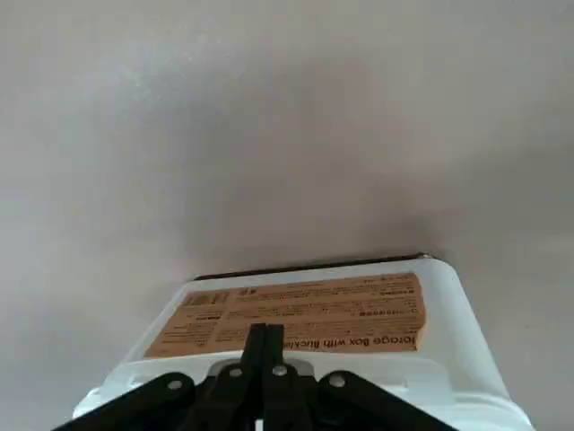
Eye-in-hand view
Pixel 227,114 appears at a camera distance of 20.3 cm.
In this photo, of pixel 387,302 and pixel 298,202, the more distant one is pixel 298,202.
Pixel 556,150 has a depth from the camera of 17.8 cm.
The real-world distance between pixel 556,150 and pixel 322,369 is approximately 16.1 cm.
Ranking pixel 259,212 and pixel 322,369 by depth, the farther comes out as pixel 259,212.
